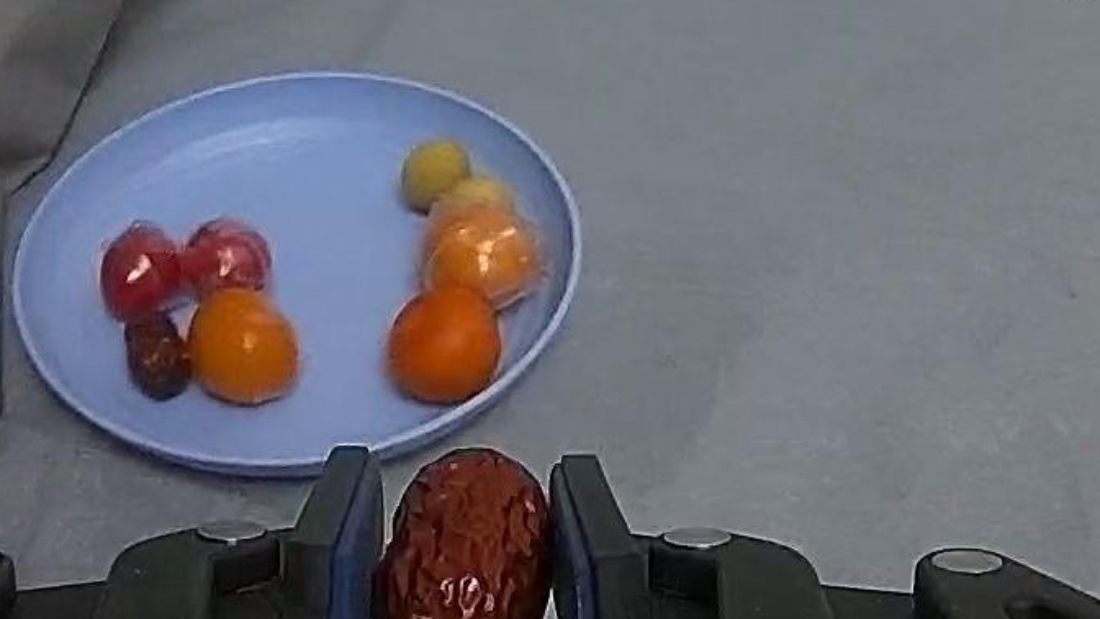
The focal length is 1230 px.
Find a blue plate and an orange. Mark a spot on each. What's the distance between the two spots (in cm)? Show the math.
Blue plate: at (300, 158), depth: about 48.9 cm
Orange: at (446, 343), depth: about 38.2 cm
Offset across the image: about 8.6 cm
Depth offset = 48.9 - 38.2 = 10.7 cm
Straight-line distance = sqrt(offset across the image^2 + depth offset^2) = sqrt(8.6^2 + 10.7^2) = 13.7 cm
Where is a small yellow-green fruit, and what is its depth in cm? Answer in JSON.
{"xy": [437, 166], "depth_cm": 46.1}
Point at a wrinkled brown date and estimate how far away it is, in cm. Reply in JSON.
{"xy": [464, 572], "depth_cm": 11.9}
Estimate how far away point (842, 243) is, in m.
0.449
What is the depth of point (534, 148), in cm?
45.9
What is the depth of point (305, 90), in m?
0.498
